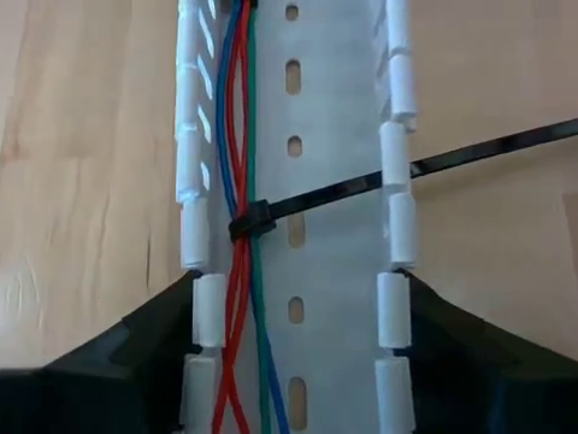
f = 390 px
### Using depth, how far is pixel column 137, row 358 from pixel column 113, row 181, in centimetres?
7.7 centimetres

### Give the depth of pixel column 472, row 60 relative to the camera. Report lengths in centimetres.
11.4 centimetres

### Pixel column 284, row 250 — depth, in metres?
0.112 metres

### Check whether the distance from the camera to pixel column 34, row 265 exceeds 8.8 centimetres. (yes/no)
yes

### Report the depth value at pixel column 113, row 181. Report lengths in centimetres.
11.9 centimetres

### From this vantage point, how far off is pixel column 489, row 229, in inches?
4.3 inches

